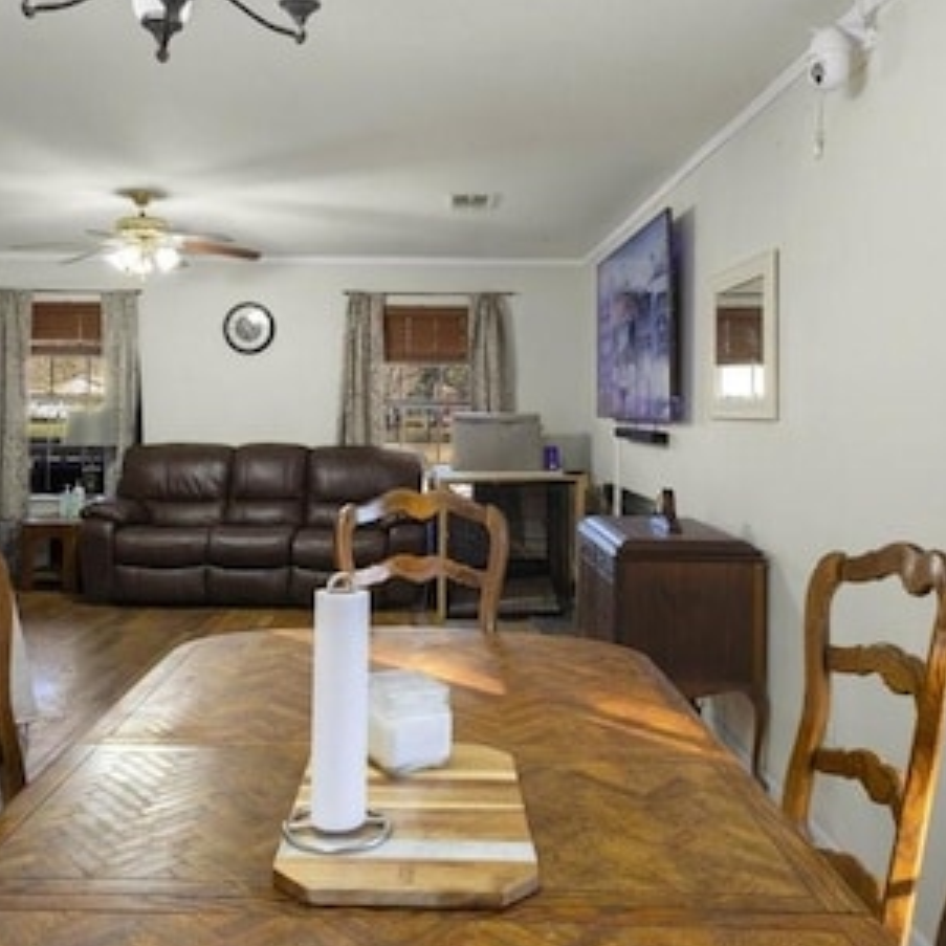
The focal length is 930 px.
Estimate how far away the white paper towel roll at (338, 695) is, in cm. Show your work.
Endpoints: (341, 587), (337, 834)
True size ~ 27.3 cm
Size in the image = sqrt((341 - 337)**2 + (834 - 587)**2) = 247 px
Distance = focal length * true size / size in the image = 930 * 27.3 / 247 = 102.8 cm
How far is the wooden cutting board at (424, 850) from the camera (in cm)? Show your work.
Endpoints: (271, 863), (538, 853)
True size ~ 29.5 cm
Size in the image = sqrt((538 - 271)**2 + (863 - 853)**2) = 267 px
Distance = focal length * true size / size in the image = 930 * 29.5 / 267 = 102.8 cm
